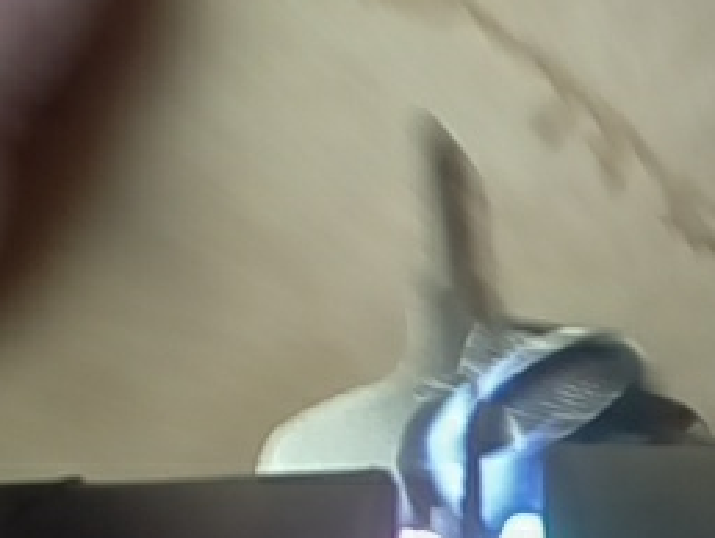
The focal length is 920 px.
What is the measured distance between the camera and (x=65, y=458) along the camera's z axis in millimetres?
120

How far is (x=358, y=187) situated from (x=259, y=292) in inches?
0.71

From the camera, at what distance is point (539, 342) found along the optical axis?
104 mm

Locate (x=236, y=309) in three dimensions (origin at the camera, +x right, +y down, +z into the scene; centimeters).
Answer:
(-1.5, 0.5, 11.5)

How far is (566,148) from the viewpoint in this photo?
106mm

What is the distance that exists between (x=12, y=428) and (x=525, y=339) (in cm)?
6.7

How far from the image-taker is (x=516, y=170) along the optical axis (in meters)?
0.11

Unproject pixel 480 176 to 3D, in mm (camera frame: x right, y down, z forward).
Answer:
(14, -11, 108)

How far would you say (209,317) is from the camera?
11.6cm

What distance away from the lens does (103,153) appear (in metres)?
0.12

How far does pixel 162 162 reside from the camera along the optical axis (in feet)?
0.38

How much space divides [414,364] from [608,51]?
4.4 centimetres

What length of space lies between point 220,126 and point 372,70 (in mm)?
20

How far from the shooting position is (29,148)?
12.0 centimetres

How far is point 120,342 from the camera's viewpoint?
4.66 inches

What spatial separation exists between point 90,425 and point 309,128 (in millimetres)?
47

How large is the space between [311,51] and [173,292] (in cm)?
3.5

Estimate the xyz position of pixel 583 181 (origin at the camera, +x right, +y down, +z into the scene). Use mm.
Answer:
(26, -10, 105)
